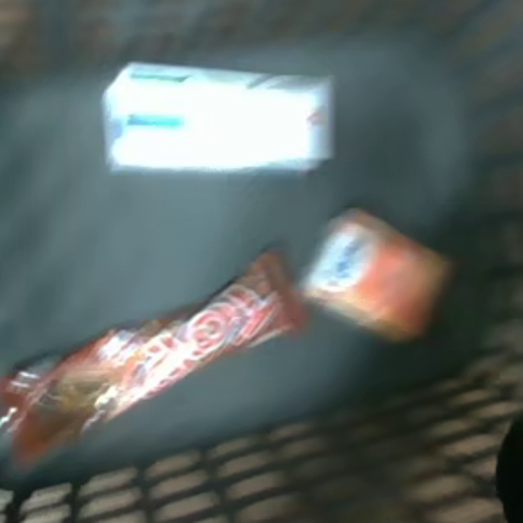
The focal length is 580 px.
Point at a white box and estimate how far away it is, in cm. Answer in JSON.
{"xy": [217, 120], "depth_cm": 35.2}
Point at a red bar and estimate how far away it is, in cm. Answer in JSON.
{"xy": [151, 357], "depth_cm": 33.2}
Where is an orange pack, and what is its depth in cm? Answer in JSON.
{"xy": [375, 273], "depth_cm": 35.8}
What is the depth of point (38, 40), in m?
0.285
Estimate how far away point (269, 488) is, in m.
0.296
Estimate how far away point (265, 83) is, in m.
0.365
